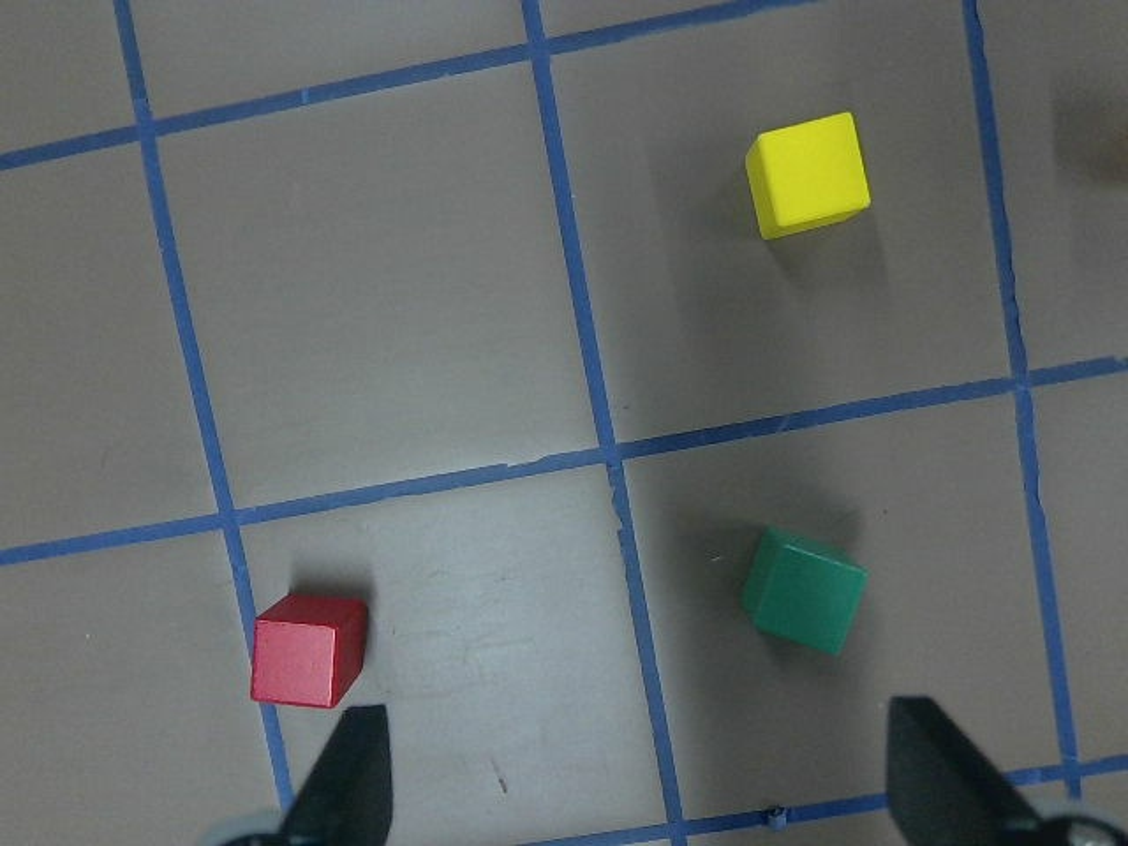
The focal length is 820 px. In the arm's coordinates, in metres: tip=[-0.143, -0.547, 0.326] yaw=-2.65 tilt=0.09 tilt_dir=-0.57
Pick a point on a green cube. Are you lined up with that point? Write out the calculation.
Green cube: at (804, 589)
Where the gripper would land: (618, 501)
Error right in the image: about 0.099 m
Error up in the image: about -0.043 m
Image right, in the arm's axes = (cos(yaw), sin(yaw)) = (cos(-2.65), sin(-2.65)) = (-0.882, -0.472)
Image up, in the arm's axes = (-sin(yaw), cos(yaw)) = (0.472, -0.882)
Move = error right * image right + error up * image up = 0.099 * (-0.882, -0.472) + (-0.043) * (0.472, -0.882) = (-0.108, -0.009) m
New position = tip + move = (-0.143, -0.547) + (-0.108, -0.009) = (-0.251, -0.556) m
Length of the move = sqrt((-0.108)^2 + (-0.009)^2) = 0.108 m
Lined up (within 0.02 m)? 0.108 >= 0.02, so no
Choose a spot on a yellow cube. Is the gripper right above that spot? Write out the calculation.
Yellow cube: at (808, 184)
Where the gripper would land: (618, 501)
Error right in the image: about 0.100 m
Error up in the image: about 0.171 m
Image right, in the arm's axes = (cos(yaw), sin(yaw)) = (cos(-2.65), sin(-2.65)) = (-0.882, -0.472)
Image up, in the arm's axes = (-sin(yaw), cos(yaw)) = (0.472, -0.882)
Move = error right * image right + error up * image up = 0.100 * (-0.882, -0.472) + 0.171 * (0.472, -0.882) = (-0.007, -0.198) m
New position = tip + move = (-0.143, -0.547) + (-0.007, -0.198) = (-0.150, -0.745) m
Length of the move = sqrt((-0.007)^2 + (-0.198)^2) = 0.198 m
Lined up (within 0.02 m)? 0.198 >= 0.02, so no
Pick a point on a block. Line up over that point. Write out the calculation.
Block: at (307, 656)
Where the gripper would land: (618, 501)
Error right in the image: about -0.176 m
Error up in the image: about -0.079 m
Image right, in the arm's axes = (cos(yaw), sin(yaw)) = (cos(-2.65), sin(-2.65)) = (-0.882, -0.472)
Image up, in the arm's axes = (-sin(yaw), cos(yaw)) = (0.472, -0.882)
Move = error right * image right + error up * image up = -0.176 * (-0.882, -0.472) + (-0.079) * (0.472, -0.882) = (0.118, 0.153) m
New position = tip + move = (-0.143, -0.547) + (0.118, 0.153) = (-0.025, -0.394) m
Length of the move = sqrt(0.118^2 + 0.153^2) = 0.193 m
Lined up to begin with (within 0.02 m)? 0.193 >= 0.02, so no
